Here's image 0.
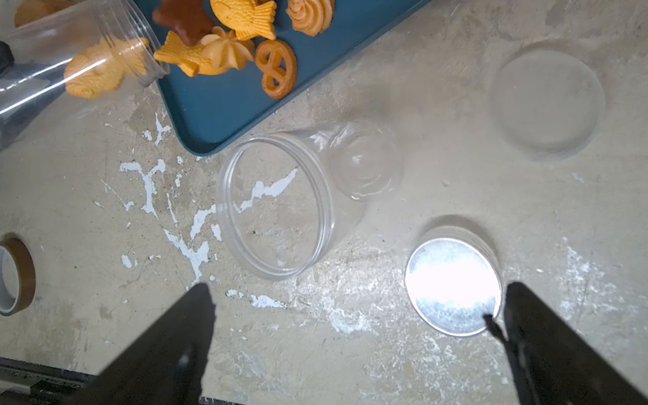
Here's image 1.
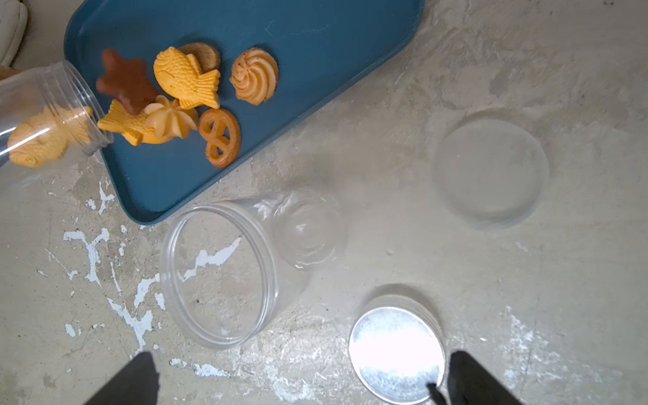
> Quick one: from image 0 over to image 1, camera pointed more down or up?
up
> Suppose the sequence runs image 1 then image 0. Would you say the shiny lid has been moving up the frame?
yes
